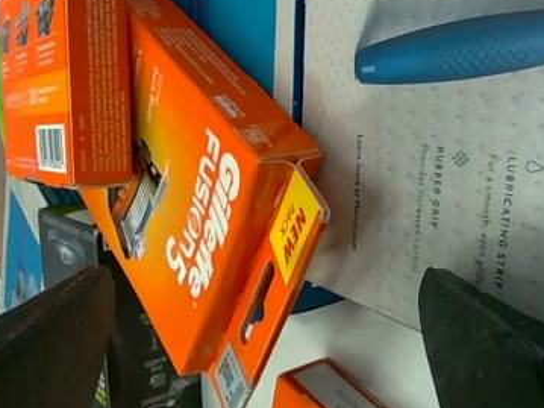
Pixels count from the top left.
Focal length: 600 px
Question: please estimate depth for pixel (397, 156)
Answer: About 0.160 m from the camera.

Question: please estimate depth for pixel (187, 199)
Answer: About 0.206 m from the camera.

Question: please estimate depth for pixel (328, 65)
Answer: About 0.178 m from the camera.

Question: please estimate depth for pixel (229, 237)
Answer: About 0.183 m from the camera.

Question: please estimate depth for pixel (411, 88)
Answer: About 0.154 m from the camera.

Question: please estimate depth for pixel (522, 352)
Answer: About 0.088 m from the camera.

